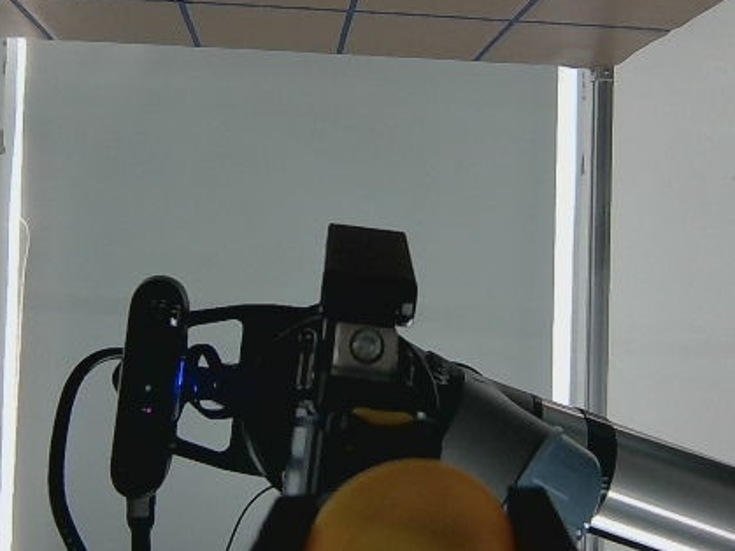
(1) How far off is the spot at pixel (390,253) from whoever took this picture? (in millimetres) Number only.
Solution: 276
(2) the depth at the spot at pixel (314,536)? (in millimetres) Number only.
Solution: 142
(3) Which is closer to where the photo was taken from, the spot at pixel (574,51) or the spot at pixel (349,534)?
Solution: spot at pixel (349,534)
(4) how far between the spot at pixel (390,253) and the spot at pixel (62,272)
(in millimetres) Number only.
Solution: 2360
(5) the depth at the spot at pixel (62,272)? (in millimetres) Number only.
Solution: 2445
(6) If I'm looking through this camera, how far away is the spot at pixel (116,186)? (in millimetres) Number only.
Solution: 2452
